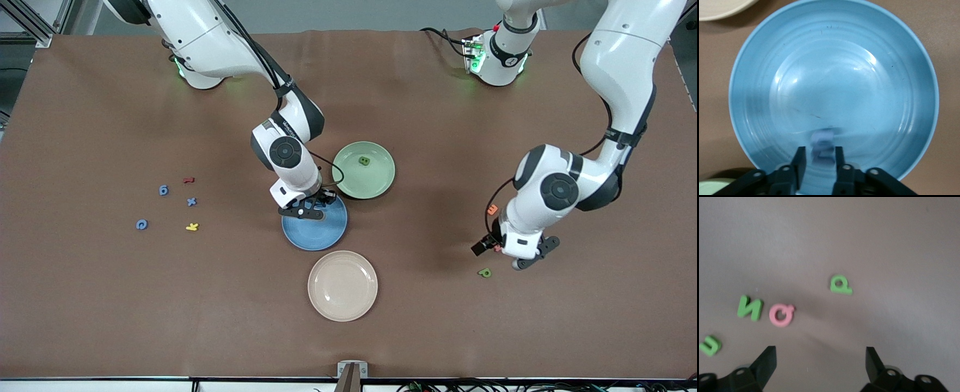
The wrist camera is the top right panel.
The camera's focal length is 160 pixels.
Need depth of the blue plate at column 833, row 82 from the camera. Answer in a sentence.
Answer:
Seen from the camera, the blue plate at column 833, row 82 lies at a depth of 0.167m.
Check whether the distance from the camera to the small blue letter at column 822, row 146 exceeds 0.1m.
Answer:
yep
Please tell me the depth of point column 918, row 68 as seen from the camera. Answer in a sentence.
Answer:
Measured from the camera, point column 918, row 68 is 0.145m away.
